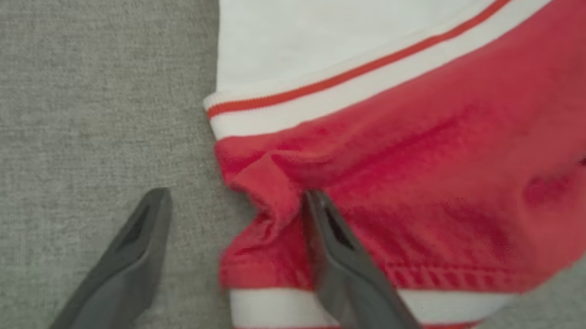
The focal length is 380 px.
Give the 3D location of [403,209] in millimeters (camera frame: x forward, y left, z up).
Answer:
(102, -28, -12)

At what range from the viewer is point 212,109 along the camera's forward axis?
10.5 centimetres

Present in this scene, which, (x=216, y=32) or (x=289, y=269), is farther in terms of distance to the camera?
(x=216, y=32)

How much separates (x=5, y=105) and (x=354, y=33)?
0.108 metres

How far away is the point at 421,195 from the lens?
105 millimetres

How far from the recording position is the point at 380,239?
10.2 centimetres

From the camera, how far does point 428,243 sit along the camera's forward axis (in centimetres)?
10.2

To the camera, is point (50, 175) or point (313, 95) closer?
point (50, 175)

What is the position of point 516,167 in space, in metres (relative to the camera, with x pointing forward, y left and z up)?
(0.112, -0.060, -0.001)

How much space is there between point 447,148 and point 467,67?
0.031 meters

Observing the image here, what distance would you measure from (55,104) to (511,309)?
0.139 metres

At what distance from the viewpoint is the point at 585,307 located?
0.401 feet

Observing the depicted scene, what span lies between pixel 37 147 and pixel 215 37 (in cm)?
6.7

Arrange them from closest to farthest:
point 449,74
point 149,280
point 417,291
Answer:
point 149,280 → point 417,291 → point 449,74

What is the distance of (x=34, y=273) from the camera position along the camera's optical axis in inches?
2.90

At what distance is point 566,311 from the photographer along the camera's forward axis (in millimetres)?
119

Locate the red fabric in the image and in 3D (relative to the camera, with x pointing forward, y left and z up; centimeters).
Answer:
[424,148], at (11.5, -3.7, 0.4)

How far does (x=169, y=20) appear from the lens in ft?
0.403
